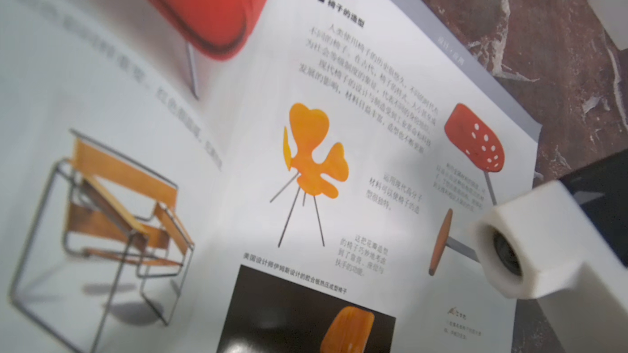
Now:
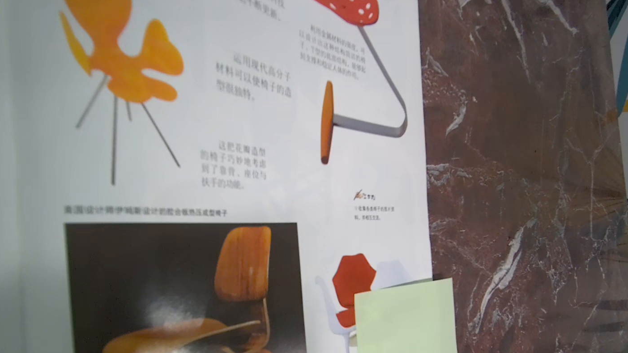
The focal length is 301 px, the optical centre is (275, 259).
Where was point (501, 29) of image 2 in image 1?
[617, 131]
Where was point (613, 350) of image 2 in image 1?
out of view
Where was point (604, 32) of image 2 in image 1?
out of view
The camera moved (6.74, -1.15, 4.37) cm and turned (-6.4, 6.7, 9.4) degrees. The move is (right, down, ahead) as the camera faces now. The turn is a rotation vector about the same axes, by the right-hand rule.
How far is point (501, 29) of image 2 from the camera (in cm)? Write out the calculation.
Same point in image 1: (617, 131)
Lens distortion: small, but non-square pixels can throw off triangulation
Estimated depth ≈ 23.1 cm
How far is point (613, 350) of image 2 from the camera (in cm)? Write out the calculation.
Same point in image 1: out of view, so can't triangulate
Estimated depth ≈ 35.4 cm
